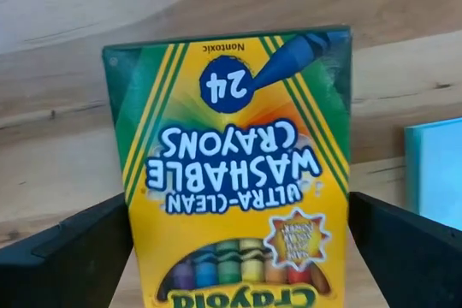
the yellow crayon box located at [235, 162] offset left or right	Left by 0.7 centimeters.
the yellow crayon box located at [235, 162] up/down from approach axis (gripper frame)	Up by 2.4 centimeters.
